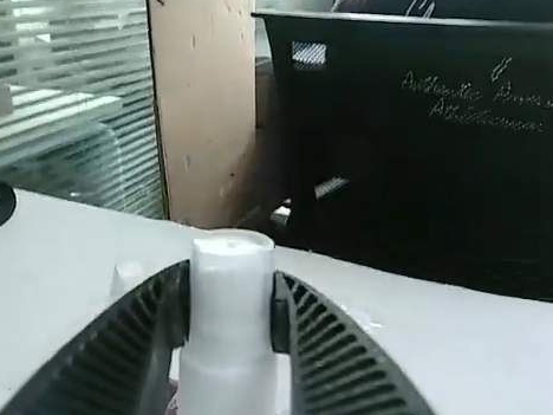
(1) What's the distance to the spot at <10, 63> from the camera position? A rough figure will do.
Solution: 91 centimeters
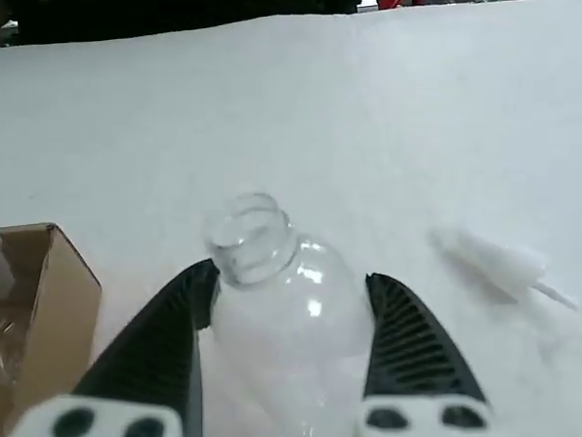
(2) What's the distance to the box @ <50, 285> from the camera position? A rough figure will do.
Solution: 18 centimeters
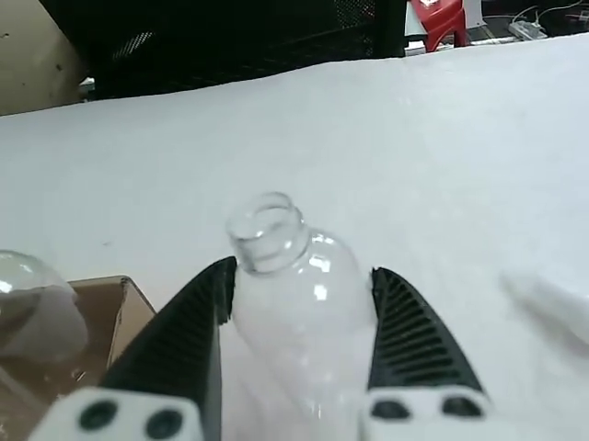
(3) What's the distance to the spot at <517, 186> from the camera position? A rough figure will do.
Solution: 28 centimeters
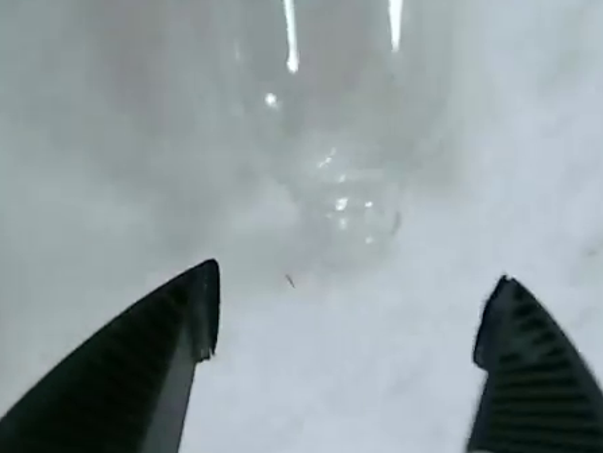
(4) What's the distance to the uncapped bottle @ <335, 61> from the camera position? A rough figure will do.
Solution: 15 centimeters
